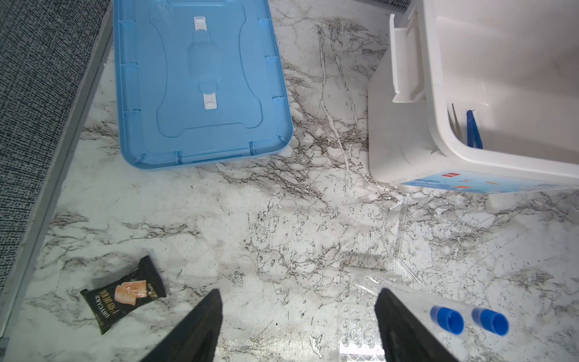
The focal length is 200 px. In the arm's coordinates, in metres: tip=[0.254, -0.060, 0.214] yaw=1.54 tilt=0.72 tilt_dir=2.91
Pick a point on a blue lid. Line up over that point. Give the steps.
Blue lid: pixel (204, 106)
Spot straight below the gripper: (271, 258)
Error right in the image ≈ -0.110 m
Error up in the image ≈ 0.218 m
Image right, in the arm's axes = (cos(yaw), sin(yaw)) = (cos(1.54), sin(1.54)) = (0.031, 1.000)
Image up, in the arm's axes = (-sin(yaw), cos(yaw)) = (-1.000, 0.031)
Move = error right × image right + error up × image up = -0.110 × (0.031, 1.000) + 0.218 × (-1.000, 0.031) = (-0.221, -0.103) m
Goal = tip + move = (0.254, -0.060) + (-0.221, -0.103) = (0.033, -0.163) m
Distance to move = √((-0.221)² + (-0.103)²) = 0.244 m
Lined up to begin with (within 0.02 m)? 0.244 ≥ 0.02, so no
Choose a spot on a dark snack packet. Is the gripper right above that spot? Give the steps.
Dark snack packet: pixel (111, 300)
Spot straight below the gripper: (271, 258)
Error right in the image ≈ -0.184 m
Error up in the image ≈ -0.037 m
Image right, in the arm's axes = (cos(yaw), sin(yaw)) = (cos(1.54), sin(1.54)) = (0.031, 1.000)
Image up, in the arm's axes = (-sin(yaw), cos(yaw)) = (-1.000, 0.031)
Move = error right × image right + error up × image up = -0.184 × (0.031, 1.000) + (-0.037) × (-1.000, 0.031) = (0.031, -0.185) m
Goal = tip + move = (0.254, -0.060) + (0.031, -0.185) = (0.285, -0.245) m
Distance to move = √(0.031² + (-0.185)²) = 0.188 m
Lined up (within 0.02 m)? 0.188 ≥ 0.02, so no
